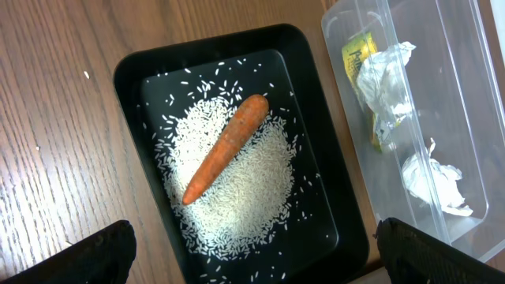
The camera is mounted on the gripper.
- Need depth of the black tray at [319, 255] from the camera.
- 30.0 cm
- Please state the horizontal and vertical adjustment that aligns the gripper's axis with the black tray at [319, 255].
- Right: 7.8 cm, down: 18.0 cm
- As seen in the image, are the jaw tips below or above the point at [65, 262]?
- Above
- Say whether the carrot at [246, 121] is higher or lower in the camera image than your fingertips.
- Higher
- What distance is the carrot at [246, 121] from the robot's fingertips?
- 16.3 cm
